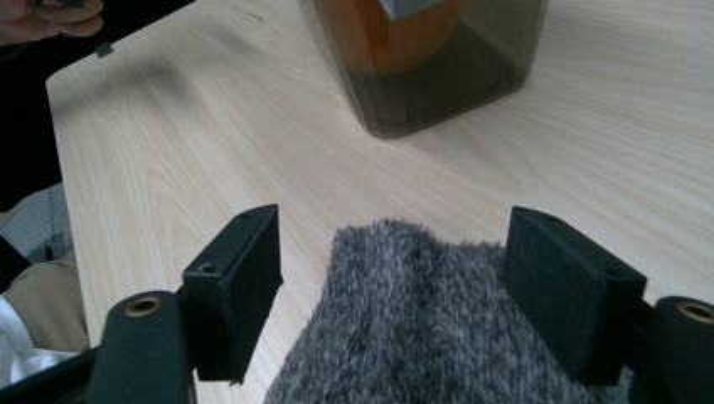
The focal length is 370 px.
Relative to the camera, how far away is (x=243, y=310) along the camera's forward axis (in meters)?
0.074

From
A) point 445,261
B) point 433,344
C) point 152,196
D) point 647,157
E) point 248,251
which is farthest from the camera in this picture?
point 152,196

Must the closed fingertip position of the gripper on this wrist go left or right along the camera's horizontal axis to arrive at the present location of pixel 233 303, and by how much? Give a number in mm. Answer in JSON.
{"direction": "left", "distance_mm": 32}

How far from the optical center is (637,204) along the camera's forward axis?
0.588 ft

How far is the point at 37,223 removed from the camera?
1438 millimetres

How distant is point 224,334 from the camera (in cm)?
6.9

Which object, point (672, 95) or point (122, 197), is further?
point (122, 197)

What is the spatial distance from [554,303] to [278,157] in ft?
0.736

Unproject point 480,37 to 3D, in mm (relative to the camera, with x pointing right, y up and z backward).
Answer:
(71, 95, -210)

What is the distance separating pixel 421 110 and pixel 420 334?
0.476ft

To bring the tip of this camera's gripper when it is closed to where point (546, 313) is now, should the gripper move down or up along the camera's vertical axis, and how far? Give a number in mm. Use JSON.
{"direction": "down", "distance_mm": 19}

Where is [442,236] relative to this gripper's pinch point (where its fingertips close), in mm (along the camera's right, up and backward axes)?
(37, -12, -83)

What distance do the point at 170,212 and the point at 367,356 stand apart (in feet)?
0.612

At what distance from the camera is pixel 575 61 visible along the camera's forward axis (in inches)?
10.23

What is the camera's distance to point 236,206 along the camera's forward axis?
24.9cm

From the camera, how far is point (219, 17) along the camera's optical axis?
19.39 inches

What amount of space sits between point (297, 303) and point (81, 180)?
255 millimetres

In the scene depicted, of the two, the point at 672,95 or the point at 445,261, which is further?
the point at 672,95

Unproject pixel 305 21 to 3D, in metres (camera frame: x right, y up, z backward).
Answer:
(-0.058, 0.206, -0.416)

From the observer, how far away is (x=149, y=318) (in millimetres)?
61

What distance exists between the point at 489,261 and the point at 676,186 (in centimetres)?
10.9

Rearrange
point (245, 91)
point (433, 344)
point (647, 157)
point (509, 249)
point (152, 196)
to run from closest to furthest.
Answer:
point (509, 249)
point (433, 344)
point (647, 157)
point (152, 196)
point (245, 91)

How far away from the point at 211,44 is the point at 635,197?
0.450m

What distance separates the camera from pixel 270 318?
189mm

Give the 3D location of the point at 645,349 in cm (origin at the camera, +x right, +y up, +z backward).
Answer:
(4.9, -2.5, -6.2)

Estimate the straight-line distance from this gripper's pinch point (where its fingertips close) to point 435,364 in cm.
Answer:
6.5
